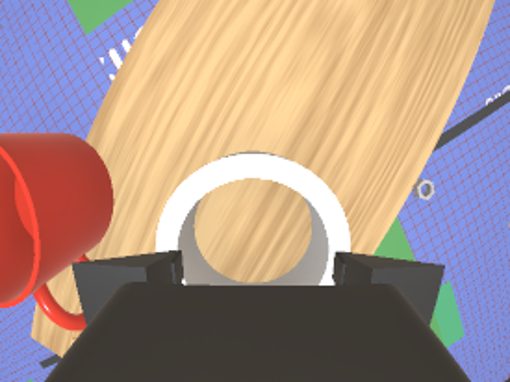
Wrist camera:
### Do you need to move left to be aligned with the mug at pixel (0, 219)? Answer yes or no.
Yes

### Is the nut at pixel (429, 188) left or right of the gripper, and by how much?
Right 11.6 centimetres

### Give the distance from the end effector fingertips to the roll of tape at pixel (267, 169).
About 4.5 centimetres

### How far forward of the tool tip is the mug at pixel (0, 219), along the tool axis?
About 2.8 centimetres

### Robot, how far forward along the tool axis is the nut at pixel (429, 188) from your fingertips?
About 5.4 centimetres

